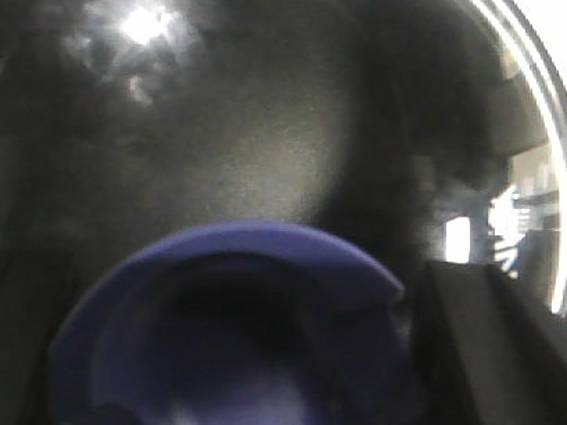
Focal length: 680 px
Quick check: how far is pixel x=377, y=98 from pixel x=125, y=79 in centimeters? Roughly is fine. Roughly 8 cm.
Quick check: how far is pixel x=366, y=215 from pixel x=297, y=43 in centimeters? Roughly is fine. Roughly 6 cm.
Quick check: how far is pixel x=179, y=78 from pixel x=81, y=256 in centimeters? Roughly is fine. Roughly 7 cm.
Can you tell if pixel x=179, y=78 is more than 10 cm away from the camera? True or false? True.
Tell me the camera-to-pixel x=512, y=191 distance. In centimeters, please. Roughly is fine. Roughly 19 cm.
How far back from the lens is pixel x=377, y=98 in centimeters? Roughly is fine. Roughly 22 cm.
